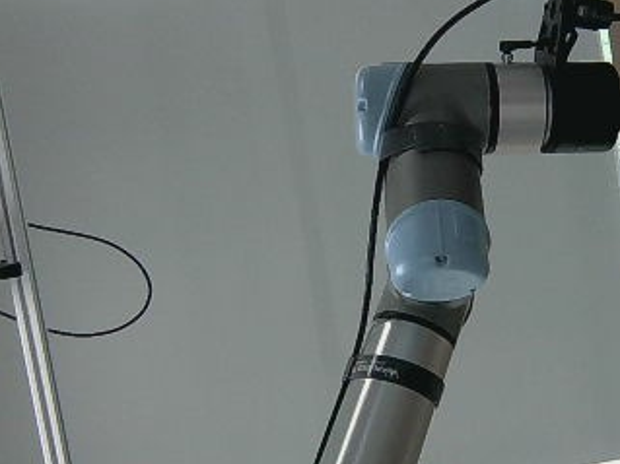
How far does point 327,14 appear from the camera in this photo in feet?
7.828

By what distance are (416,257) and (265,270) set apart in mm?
1831

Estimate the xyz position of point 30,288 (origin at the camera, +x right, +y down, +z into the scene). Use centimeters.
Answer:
(-41.8, 8.4, 141.5)

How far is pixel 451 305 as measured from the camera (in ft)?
2.220

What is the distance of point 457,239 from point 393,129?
111mm

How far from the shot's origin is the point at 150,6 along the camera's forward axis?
240.7 cm

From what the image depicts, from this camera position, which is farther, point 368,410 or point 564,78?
point 564,78

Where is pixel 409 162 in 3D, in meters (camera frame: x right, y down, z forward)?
(0.073, -0.051, 0.658)

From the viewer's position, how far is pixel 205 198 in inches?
95.74

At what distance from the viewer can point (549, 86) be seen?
682mm

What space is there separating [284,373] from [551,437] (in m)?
0.753

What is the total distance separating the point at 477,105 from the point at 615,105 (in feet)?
0.367

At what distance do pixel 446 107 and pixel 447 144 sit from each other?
34 millimetres

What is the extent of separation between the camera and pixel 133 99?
7.963 ft

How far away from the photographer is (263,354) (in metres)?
2.454

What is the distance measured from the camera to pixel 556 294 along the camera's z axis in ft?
7.947

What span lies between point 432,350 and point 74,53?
1.981 meters

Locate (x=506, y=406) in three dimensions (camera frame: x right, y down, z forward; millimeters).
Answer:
(538, 481, 2450)

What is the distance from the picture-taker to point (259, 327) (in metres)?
2.449
